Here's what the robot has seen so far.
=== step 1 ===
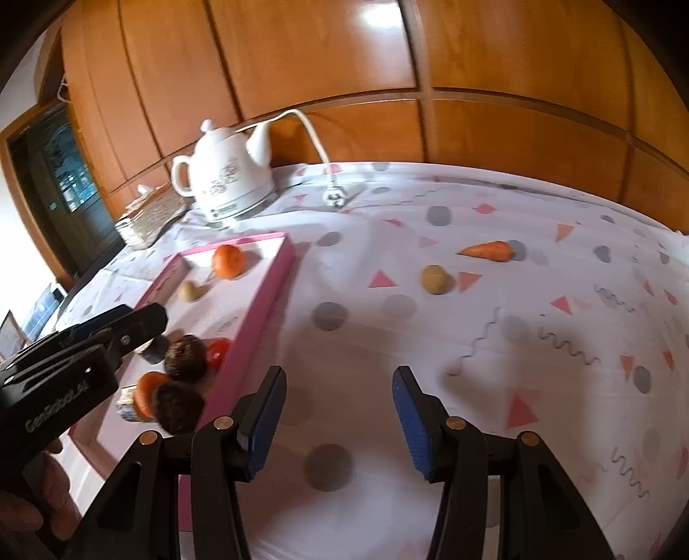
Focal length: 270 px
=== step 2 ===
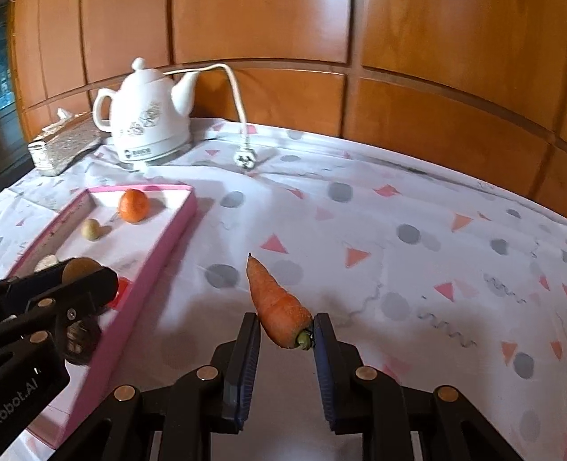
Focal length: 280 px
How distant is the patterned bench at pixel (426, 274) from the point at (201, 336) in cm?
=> Somewhere around 22.3 cm.
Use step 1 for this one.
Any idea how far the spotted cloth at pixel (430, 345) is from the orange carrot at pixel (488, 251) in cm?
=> roughly 12.9 cm
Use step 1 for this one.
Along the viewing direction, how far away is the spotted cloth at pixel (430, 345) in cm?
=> Roughly 18.8 cm from the viewpoint.
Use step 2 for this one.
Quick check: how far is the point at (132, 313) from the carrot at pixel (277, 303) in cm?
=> Best guess: 14.2 cm.
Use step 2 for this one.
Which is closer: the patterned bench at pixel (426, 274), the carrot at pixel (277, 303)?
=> The carrot is closest.
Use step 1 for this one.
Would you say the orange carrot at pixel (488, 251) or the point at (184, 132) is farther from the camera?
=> It's the point at (184, 132).
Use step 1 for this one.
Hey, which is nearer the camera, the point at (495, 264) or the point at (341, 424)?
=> Closer: the point at (341, 424)
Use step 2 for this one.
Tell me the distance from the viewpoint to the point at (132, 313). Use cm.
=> The depth is 18.8 cm.
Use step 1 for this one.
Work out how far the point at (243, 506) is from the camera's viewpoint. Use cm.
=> Maybe 12.2 cm.
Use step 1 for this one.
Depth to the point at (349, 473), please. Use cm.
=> 13.2 cm.
